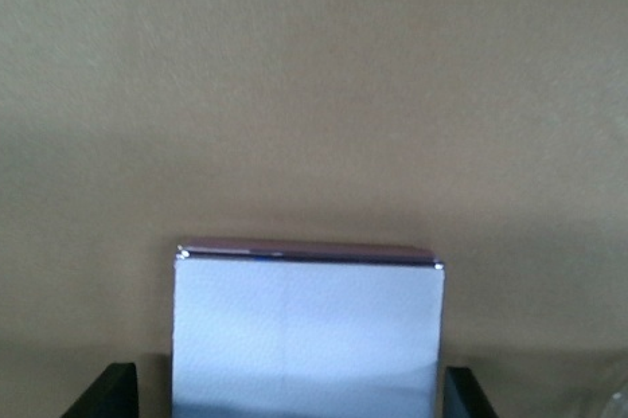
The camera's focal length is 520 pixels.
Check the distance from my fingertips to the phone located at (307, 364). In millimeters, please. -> 20
